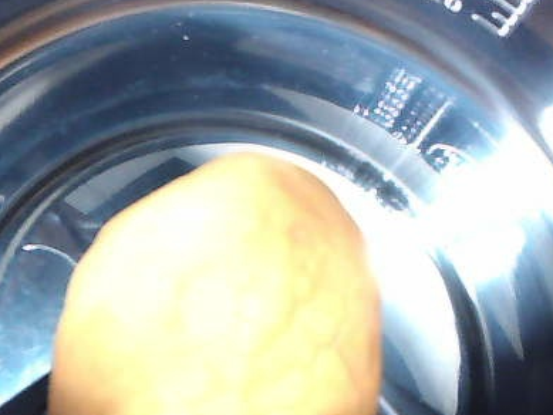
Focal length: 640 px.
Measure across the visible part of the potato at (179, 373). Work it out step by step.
Physical span ≈ 5.3 cm
Endpoints: (51, 373), (381, 373)
Apparent span = 381 − 51 = 330 px
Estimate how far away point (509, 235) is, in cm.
14.4
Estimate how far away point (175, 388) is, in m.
0.090
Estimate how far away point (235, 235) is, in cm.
9.5
